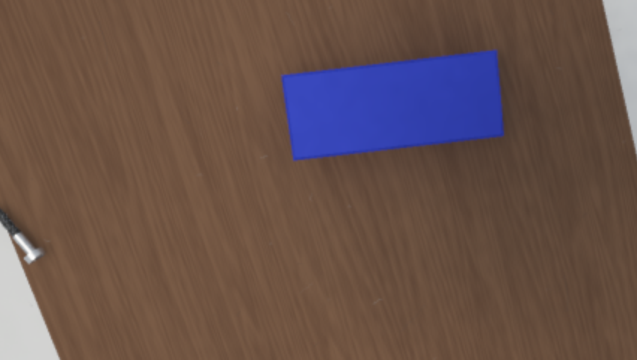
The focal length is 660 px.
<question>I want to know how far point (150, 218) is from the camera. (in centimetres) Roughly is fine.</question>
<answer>34 cm</answer>
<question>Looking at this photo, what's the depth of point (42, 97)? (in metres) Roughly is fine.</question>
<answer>0.34 m</answer>
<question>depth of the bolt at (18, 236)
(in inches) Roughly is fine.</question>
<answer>14 in</answer>
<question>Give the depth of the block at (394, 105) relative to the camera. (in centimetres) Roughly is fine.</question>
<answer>30 cm</answer>
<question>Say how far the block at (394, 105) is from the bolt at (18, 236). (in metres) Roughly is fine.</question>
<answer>0.20 m</answer>
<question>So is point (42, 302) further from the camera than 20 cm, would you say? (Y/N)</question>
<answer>Y</answer>
